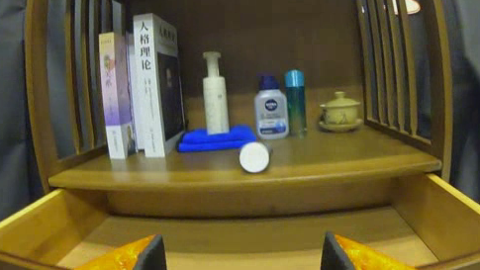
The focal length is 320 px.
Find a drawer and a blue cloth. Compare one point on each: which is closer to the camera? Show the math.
Drawer: at (240, 243), depth ≈ 41.0 cm
Blue cloth: at (217, 139), depth ≈ 55.2 cm
Compare the depths: 41.0 < 55.2
Closer to the camera: drawer
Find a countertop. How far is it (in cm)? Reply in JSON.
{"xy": [338, 156], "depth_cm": 43.7}
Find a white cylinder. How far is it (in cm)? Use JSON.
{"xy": [254, 156], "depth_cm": 40.1}
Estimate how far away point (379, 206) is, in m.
0.459
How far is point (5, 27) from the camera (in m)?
0.807
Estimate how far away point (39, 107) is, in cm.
38.6
